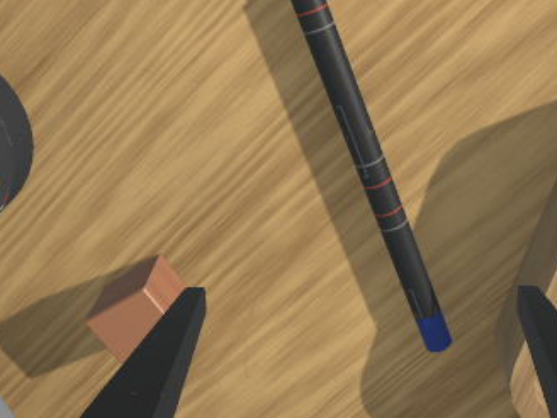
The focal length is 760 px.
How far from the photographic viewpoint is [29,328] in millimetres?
269

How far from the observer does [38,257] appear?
0.845 ft

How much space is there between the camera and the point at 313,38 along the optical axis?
210 mm

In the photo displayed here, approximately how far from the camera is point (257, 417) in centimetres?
27.9

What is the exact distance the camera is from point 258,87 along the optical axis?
0.23 meters

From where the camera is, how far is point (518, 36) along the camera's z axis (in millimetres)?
214

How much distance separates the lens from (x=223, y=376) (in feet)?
0.89

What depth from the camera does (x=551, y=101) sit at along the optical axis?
0.22m
